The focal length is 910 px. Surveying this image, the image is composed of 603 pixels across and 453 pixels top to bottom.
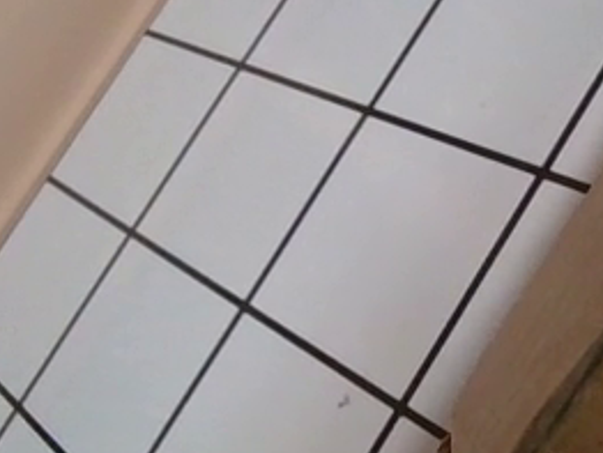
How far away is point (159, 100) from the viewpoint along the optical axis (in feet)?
1.669

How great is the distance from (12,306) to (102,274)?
6.7cm

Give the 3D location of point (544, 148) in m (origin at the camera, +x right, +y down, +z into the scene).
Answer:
(0.090, -0.029, 0.331)

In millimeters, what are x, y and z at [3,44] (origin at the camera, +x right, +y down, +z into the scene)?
(-162, -100, 548)

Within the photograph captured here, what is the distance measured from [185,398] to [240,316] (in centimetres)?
4.1

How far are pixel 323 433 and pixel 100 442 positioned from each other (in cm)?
12.3

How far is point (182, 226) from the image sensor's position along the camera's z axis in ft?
1.461

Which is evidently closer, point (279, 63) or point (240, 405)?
point (240, 405)

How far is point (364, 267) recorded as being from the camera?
0.361 metres

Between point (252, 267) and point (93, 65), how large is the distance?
0.221 meters

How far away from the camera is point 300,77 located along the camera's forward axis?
44.3 cm

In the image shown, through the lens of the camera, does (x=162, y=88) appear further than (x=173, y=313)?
Yes

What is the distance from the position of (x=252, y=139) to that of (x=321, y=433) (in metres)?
0.161

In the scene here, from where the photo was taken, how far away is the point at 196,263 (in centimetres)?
42.7

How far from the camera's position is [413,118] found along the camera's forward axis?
15.04 inches

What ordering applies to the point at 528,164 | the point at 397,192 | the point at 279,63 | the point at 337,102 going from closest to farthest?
the point at 528,164, the point at 397,192, the point at 337,102, the point at 279,63

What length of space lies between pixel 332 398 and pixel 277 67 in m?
0.184

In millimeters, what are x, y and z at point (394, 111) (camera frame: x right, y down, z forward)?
(40, -49, 391)

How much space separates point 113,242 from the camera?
47.4 centimetres

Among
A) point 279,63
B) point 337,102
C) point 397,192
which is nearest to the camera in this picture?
point 397,192

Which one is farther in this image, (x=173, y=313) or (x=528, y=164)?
(x=173, y=313)

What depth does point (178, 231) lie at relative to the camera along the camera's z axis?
447 mm

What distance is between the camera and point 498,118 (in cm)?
35.2
